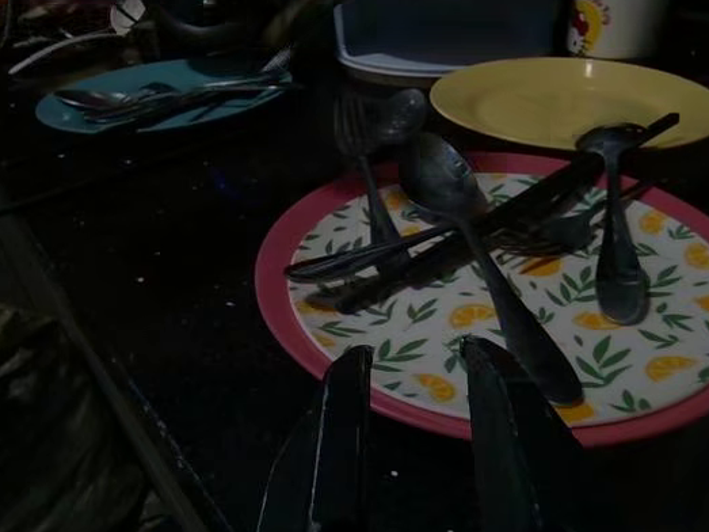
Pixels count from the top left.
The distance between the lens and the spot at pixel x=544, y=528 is 2.5 in.
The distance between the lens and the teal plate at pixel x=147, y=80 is 19.7 in.
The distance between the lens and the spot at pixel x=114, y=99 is 18.2 in.
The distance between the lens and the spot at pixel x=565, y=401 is 6.9 in.
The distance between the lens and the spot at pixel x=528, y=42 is 21.0 in.
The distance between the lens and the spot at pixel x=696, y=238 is 9.6 in.
